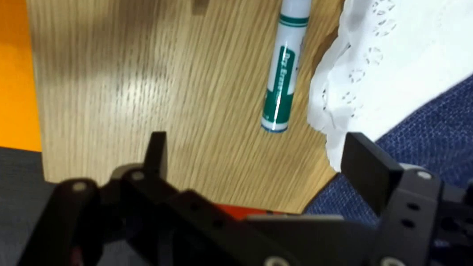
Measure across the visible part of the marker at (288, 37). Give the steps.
True size: about 1.7 cm
Edge pixels: (276, 35), (303, 40)
Apparent size = sqrt((303 - 276)^2 + (40 - 35)^2) = 27 px
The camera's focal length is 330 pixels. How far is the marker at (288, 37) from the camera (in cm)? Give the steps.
Distance from the camera = focal length * true size / apparent size = 330 * 1.7 / 27 = 20.8 cm
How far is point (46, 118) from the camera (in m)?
0.244
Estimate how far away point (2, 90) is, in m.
1.006
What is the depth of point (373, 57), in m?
0.215
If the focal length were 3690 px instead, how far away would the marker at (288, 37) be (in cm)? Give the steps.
Distance from the camera = focal length * true size / apparent size = 3690 * 1.7 / 27 = 232.3 cm
